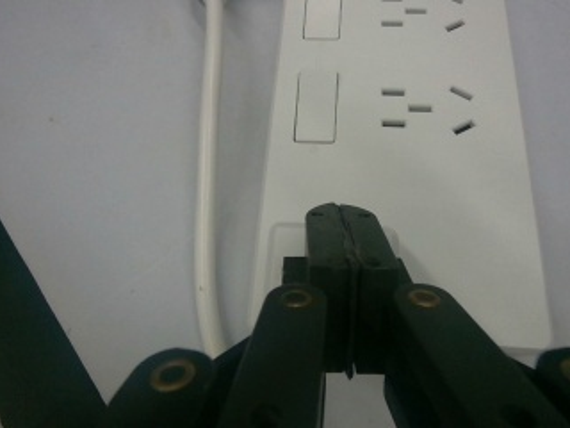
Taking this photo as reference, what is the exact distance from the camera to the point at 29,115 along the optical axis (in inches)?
6.90

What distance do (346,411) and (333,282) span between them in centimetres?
6.8

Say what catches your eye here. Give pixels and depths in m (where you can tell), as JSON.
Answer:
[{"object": "cord", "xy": [207, 179]}, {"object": "raised switch", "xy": [316, 107], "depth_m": 0.132}]

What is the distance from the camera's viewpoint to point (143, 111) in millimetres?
170

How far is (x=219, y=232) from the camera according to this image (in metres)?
0.148

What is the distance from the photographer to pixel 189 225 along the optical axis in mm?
150

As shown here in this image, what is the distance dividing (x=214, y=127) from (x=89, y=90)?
7.5 cm

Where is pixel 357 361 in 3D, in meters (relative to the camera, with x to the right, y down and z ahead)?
(0.014, 0.028, 0.074)

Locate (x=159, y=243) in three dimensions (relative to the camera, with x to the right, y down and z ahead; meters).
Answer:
(-0.047, 0.011, 0.149)

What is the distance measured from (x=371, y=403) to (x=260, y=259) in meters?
0.057

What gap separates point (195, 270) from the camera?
137 mm

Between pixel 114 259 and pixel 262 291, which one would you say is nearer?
pixel 262 291

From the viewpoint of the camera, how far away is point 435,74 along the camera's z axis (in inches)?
5.22

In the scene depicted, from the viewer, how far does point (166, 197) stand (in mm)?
155

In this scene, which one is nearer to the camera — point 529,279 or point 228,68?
point 529,279

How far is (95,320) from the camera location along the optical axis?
141 millimetres

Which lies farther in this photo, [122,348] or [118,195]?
[118,195]

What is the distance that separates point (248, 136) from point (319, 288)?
0.100 m
